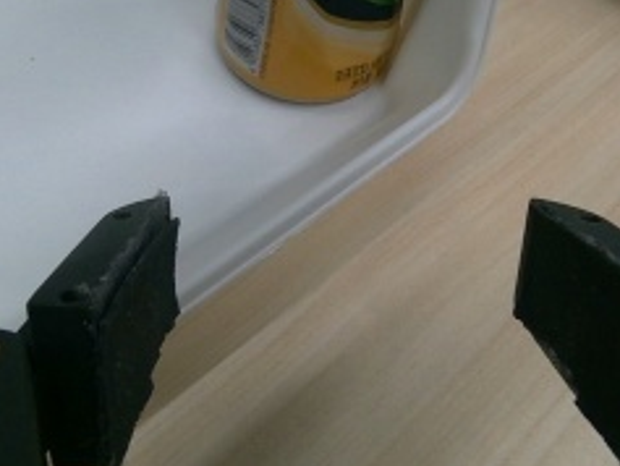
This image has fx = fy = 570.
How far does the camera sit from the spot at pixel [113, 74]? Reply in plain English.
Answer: It's roughly 18.7 centimeters from the lens.
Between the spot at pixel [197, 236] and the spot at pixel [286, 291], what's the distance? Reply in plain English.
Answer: Around 3.1 centimeters.
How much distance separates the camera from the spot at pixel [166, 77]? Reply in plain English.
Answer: 18.8 centimeters, roughly.
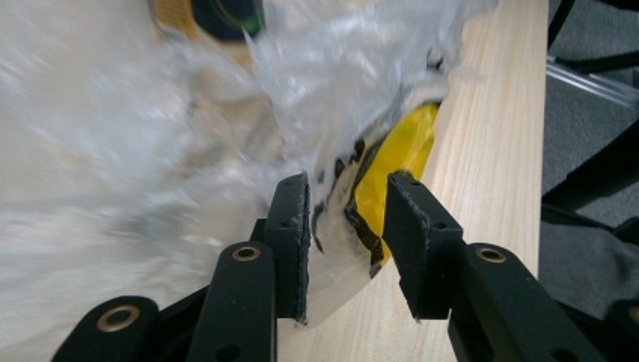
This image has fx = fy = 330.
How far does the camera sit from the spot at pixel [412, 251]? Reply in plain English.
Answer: It's roughly 8.2 centimeters from the lens.
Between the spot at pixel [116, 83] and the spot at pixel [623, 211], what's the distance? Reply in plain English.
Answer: Around 135.4 centimeters.
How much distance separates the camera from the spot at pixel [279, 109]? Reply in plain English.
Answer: 18.5 centimeters, roughly.
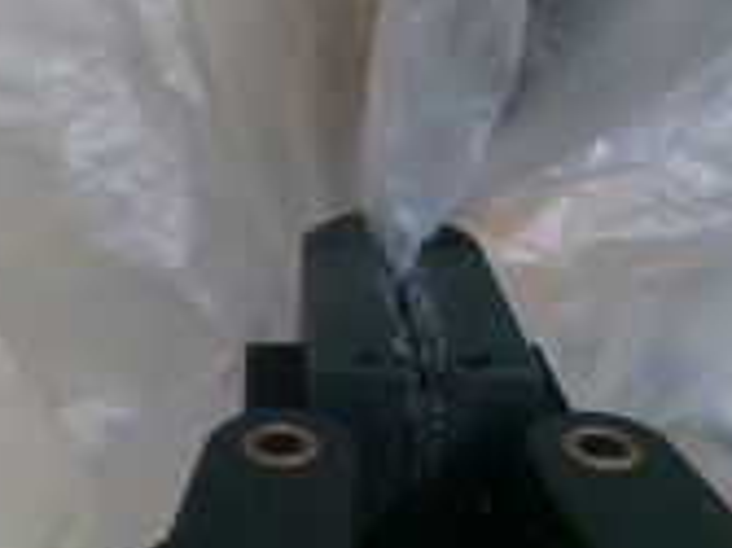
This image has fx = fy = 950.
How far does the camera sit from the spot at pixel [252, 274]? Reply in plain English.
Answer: It's roughly 16.9 centimeters from the lens.
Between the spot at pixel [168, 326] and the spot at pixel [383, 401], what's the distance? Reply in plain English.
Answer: Around 9.8 centimeters.
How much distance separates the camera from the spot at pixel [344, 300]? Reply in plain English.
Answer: 9.4 centimeters, roughly.
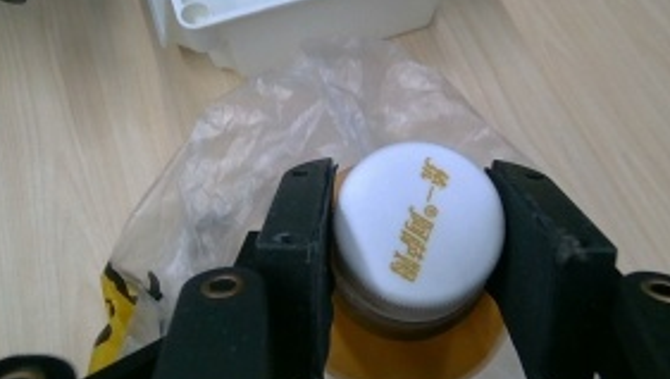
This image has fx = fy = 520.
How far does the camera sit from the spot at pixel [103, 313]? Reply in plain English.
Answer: It's roughly 30.8 centimeters from the lens.
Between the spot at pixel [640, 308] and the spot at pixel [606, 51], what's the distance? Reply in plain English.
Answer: Around 38.0 centimeters.
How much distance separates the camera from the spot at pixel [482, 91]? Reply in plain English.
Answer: 36.3 centimeters, roughly.
